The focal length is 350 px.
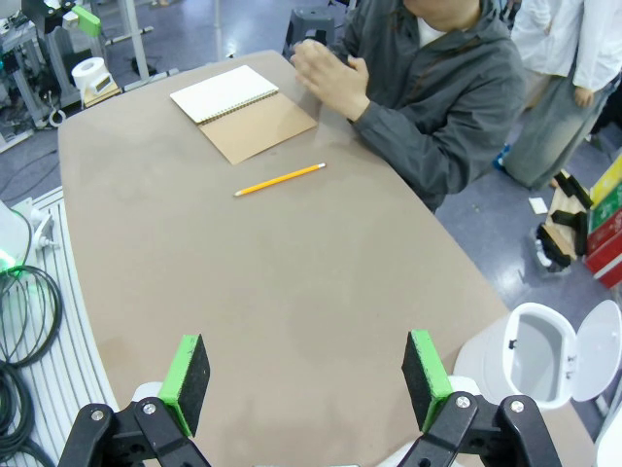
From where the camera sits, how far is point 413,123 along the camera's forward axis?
666 mm

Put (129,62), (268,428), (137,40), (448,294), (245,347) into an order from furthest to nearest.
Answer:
(129,62) > (137,40) > (448,294) > (245,347) > (268,428)

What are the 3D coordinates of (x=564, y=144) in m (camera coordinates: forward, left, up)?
(1.549, -1.410, 0.551)

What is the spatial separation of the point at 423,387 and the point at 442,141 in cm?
62.4

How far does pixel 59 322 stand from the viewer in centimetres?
56.7

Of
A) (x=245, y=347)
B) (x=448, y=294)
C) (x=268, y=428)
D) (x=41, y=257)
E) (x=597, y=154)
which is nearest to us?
(x=268, y=428)

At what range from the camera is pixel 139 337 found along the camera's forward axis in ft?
1.47

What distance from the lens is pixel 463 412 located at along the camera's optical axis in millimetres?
84

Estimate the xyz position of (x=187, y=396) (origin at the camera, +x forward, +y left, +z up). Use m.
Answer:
(0.102, 0.040, -0.049)

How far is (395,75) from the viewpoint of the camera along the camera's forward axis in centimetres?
66.5

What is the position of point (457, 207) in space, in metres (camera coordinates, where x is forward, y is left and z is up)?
(1.804, -0.796, 0.195)

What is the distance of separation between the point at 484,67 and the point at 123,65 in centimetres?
268.3

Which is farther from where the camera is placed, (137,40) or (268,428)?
(137,40)

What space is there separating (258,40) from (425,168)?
249.2cm

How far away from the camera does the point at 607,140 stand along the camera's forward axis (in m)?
2.63

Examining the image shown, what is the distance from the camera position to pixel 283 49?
2.33 metres

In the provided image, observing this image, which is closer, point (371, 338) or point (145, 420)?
point (145, 420)

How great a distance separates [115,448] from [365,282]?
47.5 cm

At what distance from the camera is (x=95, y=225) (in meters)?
0.53

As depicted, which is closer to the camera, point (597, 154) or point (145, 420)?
point (145, 420)

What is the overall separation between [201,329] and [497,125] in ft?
2.04

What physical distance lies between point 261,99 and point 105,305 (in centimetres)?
53.1

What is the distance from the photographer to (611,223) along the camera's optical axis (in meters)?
1.55
